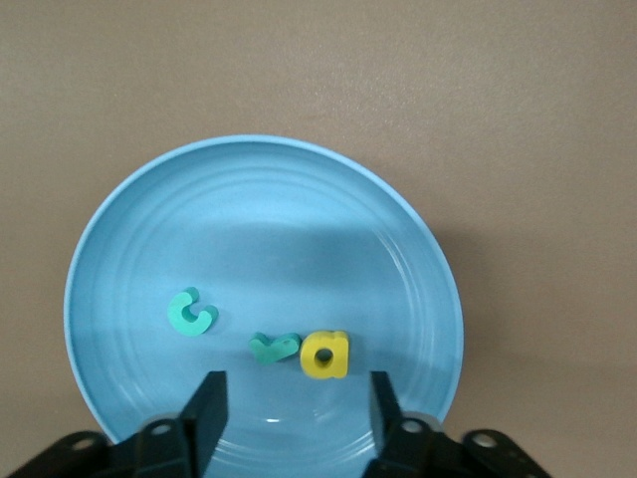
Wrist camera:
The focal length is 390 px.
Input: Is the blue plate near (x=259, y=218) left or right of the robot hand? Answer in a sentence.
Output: In this image, the blue plate sits on the gripper's left.
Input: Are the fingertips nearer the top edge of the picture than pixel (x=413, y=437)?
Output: Yes.
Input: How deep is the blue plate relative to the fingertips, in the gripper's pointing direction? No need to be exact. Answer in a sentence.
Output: In the gripper's forward direction, the gap from the tips to the blue plate measures 0.04 metres.
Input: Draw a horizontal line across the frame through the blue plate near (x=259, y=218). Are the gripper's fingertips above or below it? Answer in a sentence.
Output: The gripper's fingertips appear below the blue plate near (x=259, y=218) in the frame.
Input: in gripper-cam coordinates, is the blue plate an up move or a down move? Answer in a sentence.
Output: In the camera picture, the jaws need to travel toward the blue plate by going up.
